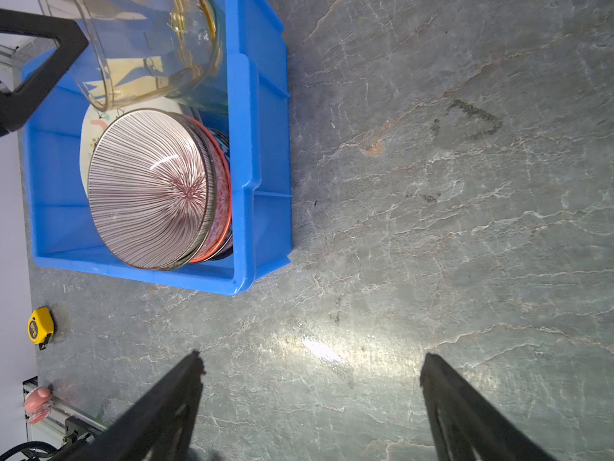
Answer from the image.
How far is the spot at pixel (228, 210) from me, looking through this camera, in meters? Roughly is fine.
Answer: Somewhere near 0.20 meters.
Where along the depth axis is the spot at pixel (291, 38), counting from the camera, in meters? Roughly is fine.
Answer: That's 0.27 meters.
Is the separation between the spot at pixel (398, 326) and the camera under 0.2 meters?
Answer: no
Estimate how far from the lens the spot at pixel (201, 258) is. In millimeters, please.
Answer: The camera is 215 millimeters from the spot at pixel (201, 258).
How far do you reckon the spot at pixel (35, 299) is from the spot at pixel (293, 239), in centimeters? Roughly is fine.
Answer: Best guess: 68 centimeters.
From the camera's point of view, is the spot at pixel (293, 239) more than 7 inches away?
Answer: yes
